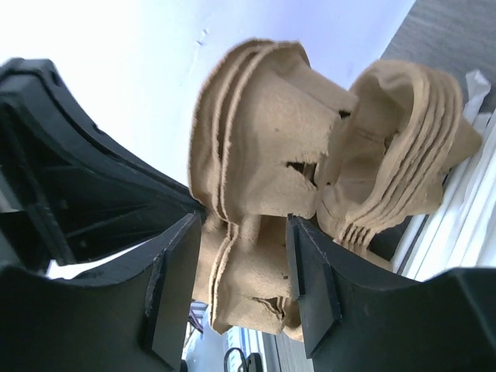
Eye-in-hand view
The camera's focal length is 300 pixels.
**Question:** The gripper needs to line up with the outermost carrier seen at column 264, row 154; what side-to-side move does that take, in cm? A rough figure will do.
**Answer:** 1 cm to the right

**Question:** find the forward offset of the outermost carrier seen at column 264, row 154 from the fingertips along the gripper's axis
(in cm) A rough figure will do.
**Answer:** approximately 3 cm

